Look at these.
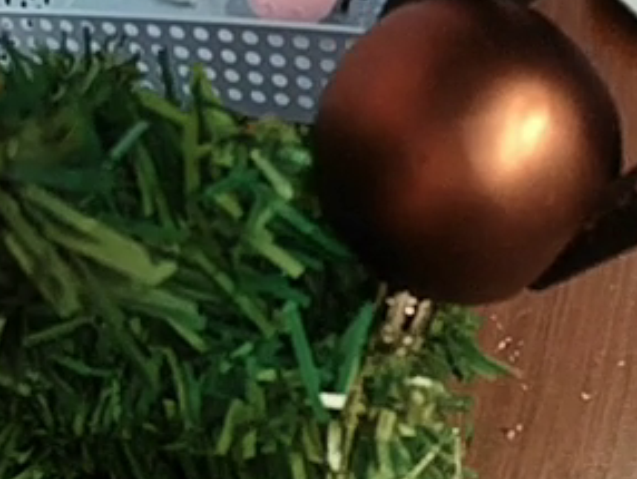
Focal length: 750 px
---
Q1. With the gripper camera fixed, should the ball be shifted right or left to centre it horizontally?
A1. left

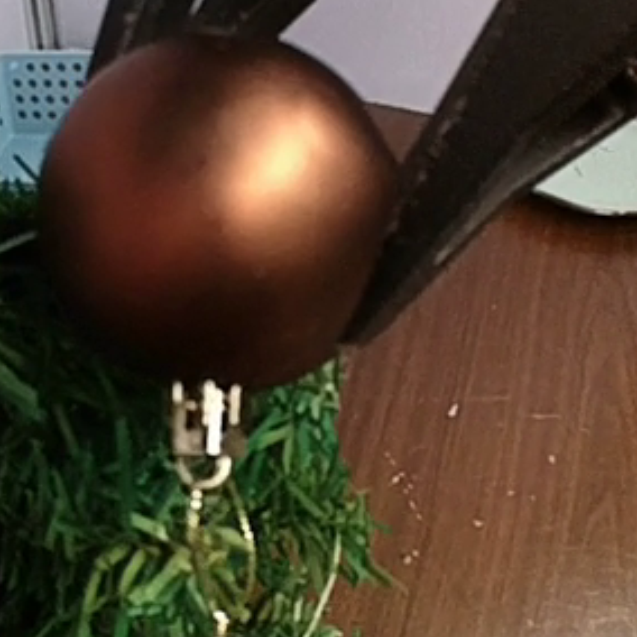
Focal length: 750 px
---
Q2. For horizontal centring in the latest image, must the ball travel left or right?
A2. right

